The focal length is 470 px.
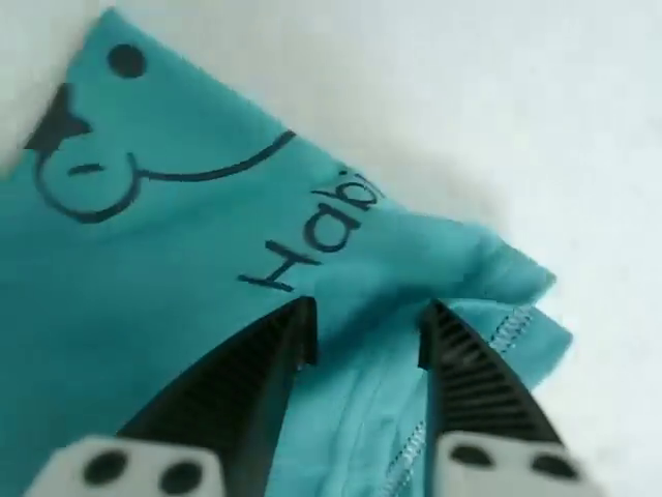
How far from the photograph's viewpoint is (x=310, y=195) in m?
0.151

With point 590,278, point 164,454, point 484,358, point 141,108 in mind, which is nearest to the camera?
point 164,454

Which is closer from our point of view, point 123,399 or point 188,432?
point 188,432

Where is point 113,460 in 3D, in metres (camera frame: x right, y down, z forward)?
(-0.036, 0.033, 0.074)

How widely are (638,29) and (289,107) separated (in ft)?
0.409

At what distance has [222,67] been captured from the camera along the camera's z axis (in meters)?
0.155

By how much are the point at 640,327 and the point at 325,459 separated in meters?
0.125

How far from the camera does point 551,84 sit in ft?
0.532

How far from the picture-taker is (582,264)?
0.170 m

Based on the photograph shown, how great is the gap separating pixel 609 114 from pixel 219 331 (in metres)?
0.154

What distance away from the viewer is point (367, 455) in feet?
0.493

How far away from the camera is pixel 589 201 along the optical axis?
0.168 m

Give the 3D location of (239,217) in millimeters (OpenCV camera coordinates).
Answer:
(-33, -10, 151)

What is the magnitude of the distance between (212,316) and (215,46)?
0.291ft

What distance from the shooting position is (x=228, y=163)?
0.150 meters

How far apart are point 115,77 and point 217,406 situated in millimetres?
111

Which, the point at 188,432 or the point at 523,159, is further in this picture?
the point at 523,159

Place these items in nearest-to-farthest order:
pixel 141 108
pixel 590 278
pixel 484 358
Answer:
pixel 484 358, pixel 141 108, pixel 590 278

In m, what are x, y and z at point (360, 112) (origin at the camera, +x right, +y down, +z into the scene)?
(0.007, -0.047, 0.159)

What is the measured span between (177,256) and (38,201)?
0.150 feet

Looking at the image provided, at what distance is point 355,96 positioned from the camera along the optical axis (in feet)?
0.521

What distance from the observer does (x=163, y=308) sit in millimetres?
153

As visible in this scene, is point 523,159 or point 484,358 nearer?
point 484,358
